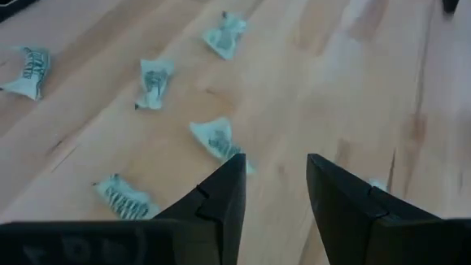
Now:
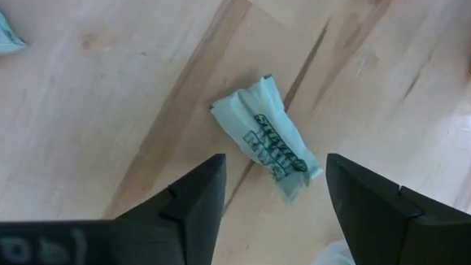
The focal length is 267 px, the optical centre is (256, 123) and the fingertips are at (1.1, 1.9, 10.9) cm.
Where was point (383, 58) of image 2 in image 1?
[431, 166]
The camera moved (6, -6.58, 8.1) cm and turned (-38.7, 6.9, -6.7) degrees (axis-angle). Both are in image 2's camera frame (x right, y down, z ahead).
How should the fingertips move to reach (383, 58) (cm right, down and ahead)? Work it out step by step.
Match in image 1: (431, 166)
Lens distortion: small
Without the rotation = (431, 166) rotated by (38.7, -6.9, 6.7) degrees = (407, -3)
Disparity in y = -3 - 58 = -61 px
Pixels from centre = -3 - 123 = -126 px
Depth = (focal length · move down - pixels from centre · move ahead) / disparity = (267 · (-6.58) - (-126) · 8.1) / (-61) = (-1756.86 - (-1020.6)) / (-61) = -736.26 / (-61) = 12.1 cm
Right of the camera = (x - centre x) · depth / focal length = (383 - 256) · 12.1 / 267 = 5.8 cm
Down from the camera = (y - centre y) · depth / focal length = (58 - 123) · 12.1 / 267 = -2.9 cm
From the fingertips = (right, down, depth) - fingertips = (5.8, -2.9, 12.1) - (1.1, 1.9, 10.9) = (4.7, -4.8, 1.2) cm
Between the fingers? no
